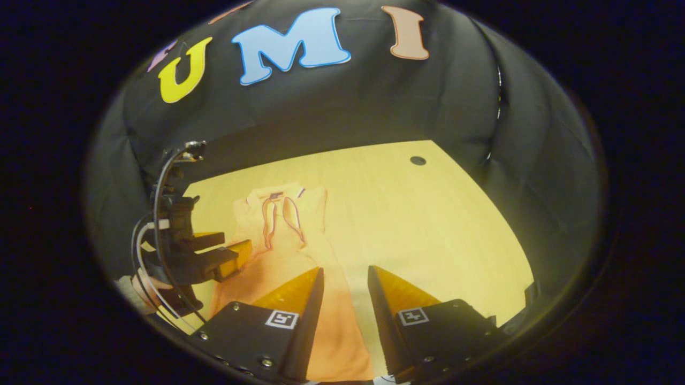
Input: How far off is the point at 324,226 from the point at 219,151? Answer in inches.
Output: 21.6 in
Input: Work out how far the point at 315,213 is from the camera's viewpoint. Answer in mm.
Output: 435 mm
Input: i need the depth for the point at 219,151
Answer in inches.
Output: 20.9 in
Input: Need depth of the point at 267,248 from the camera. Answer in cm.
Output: 35.6 cm
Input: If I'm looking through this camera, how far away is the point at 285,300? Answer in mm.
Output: 91 mm
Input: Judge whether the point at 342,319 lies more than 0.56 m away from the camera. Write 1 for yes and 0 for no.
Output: 0
